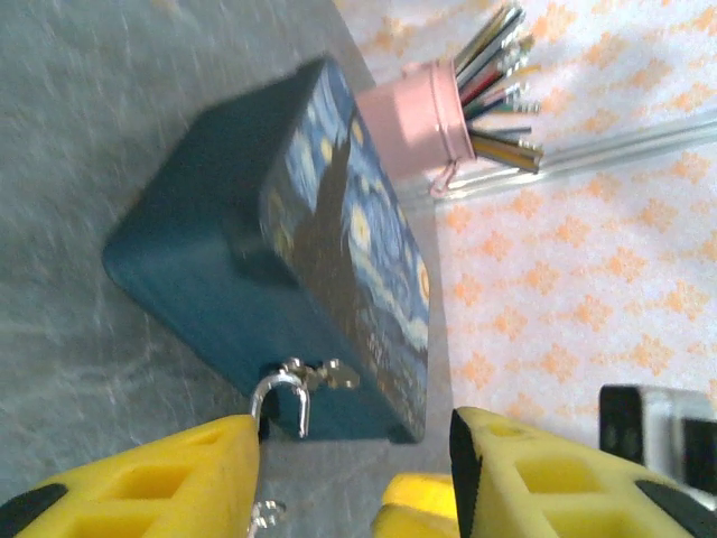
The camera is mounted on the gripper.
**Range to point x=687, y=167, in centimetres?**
69.5

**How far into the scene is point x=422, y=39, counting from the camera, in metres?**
0.559

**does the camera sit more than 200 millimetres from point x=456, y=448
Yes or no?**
no

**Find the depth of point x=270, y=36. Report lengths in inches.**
12.7

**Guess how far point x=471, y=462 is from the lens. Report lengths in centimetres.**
7.7

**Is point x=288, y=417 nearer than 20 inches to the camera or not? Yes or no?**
yes

